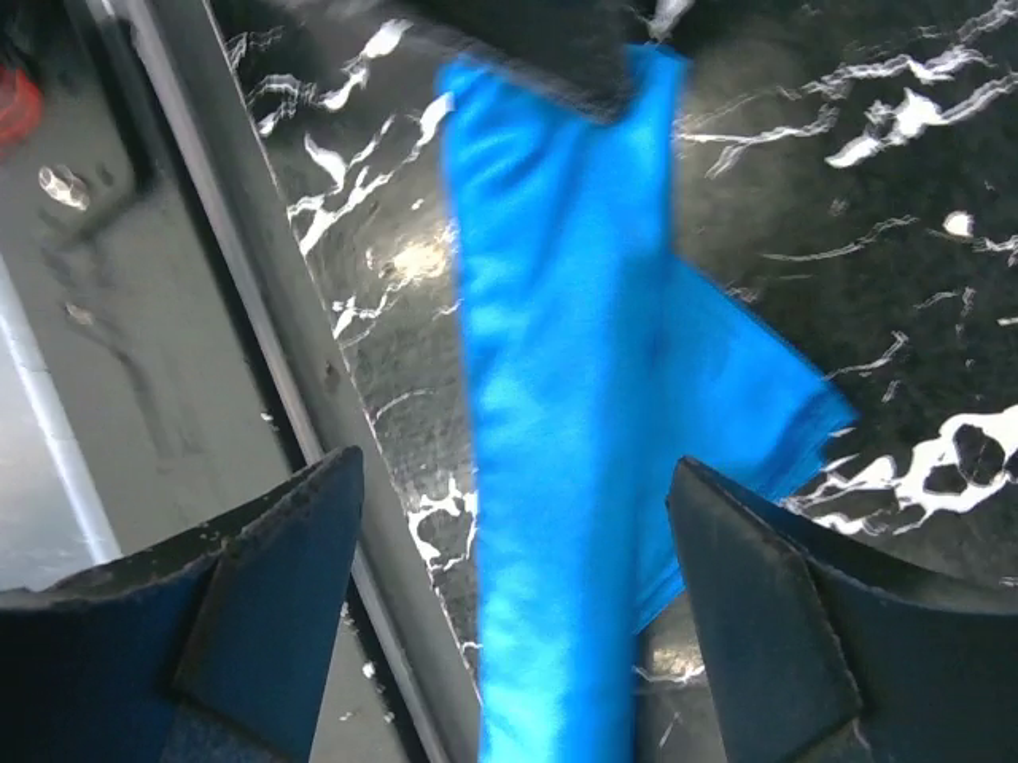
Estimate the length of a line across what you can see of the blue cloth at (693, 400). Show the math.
True size ~ 10.5 cm
Edge pixels: (471, 415), (833, 391)
Size in pixels = sqrt((833 - 471)**2 + (415 - 391)**2) = 363 px
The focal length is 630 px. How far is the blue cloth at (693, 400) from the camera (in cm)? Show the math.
Distance from the camera = focal length * true size / size in pixels = 630 * 10.5 / 363 = 18.2 cm
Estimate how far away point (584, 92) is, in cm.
16.1
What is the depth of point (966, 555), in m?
0.17
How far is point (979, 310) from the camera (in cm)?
16.4
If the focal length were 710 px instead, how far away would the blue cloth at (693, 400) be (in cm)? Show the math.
Distance from the camera = focal length * true size / size in pixels = 710 * 10.5 / 363 = 20.5 cm
